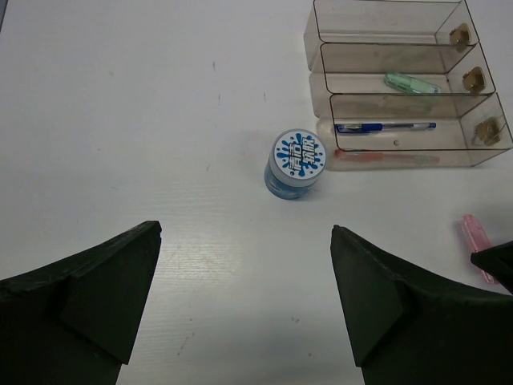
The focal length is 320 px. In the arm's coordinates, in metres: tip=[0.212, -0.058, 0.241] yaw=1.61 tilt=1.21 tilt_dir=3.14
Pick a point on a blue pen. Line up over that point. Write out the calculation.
Blue pen: at (349, 128)
Going straight down, the gripper lands at: (229, 273)
Error right in the picture ≈ 0.160 m
Error up in the picture ≈ 0.197 m
Picture right, in the arm's axes = (cos(yaw), sin(yaw)) = (cos(1.61), sin(1.61)) = (-0.039, 0.999)
Picture up, in the arm's axes = (-sin(yaw), cos(yaw)) = (-0.999, -0.039)
Move = error right × picture right + error up × picture up = 0.160 × (-0.039, 0.999) + 0.197 × (-0.999, -0.039) = (-0.203, 0.152) m
New position = tip + move = (0.212, -0.058) + (-0.203, 0.152) = (0.009, 0.094) m
Length of the move = √((-0.203)² + 0.152²) = 0.254 m
Already lined up (within 0.02 m)? 0.254 ≥ 0.02, so no
